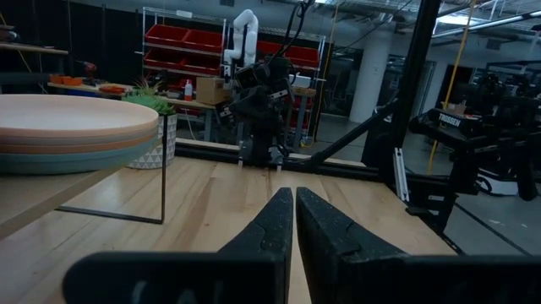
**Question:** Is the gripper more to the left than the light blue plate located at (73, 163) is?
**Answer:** No

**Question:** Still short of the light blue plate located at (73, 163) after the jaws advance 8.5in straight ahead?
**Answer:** No

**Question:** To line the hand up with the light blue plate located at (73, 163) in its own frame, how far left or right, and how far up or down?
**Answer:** 7.2in to the left, 1.3in down

